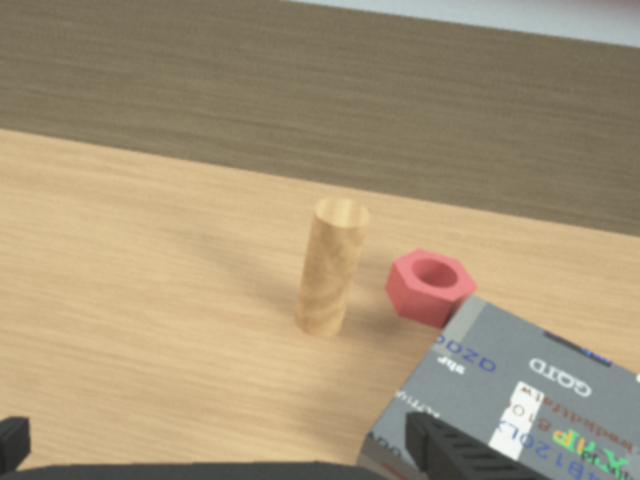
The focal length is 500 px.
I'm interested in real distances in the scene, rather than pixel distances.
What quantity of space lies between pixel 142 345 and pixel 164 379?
0.023 metres

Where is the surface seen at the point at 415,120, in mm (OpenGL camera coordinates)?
(407, 523, -2280)

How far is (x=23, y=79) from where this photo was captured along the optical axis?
2.047m

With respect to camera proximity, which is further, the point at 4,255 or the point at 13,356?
the point at 4,255

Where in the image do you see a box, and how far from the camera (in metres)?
(608, 461), 0.193 metres

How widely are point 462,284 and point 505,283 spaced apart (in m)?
0.056

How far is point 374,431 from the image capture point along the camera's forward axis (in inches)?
7.25

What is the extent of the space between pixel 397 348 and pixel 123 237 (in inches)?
6.67

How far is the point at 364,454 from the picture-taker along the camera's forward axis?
0.189 metres

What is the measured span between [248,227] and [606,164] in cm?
220.0

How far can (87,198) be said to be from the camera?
318 mm

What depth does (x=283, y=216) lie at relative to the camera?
1.106ft

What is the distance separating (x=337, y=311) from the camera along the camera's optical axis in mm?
243

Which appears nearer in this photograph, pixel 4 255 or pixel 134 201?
pixel 4 255

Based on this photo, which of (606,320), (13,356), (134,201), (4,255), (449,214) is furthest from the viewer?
(449,214)

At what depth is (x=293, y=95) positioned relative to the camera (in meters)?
2.328

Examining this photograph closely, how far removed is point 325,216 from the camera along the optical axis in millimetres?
218

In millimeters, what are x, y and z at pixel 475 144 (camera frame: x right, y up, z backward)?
(621, 385, -2141)

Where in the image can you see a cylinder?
[330, 265]

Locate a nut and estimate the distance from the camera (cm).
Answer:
[423, 297], 26.3 cm
